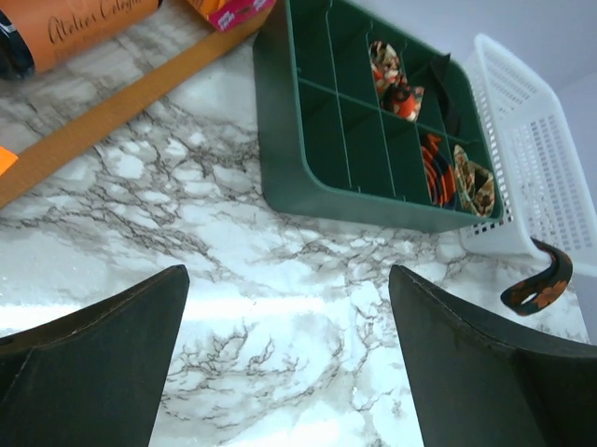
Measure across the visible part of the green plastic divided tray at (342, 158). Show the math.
True span ≈ 23.8 cm
Edge pixels: (378, 19), (378, 224)
Span in the image = 224 - 19 = 205 px
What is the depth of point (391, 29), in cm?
42.9
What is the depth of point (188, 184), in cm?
32.0
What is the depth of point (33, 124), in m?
0.261
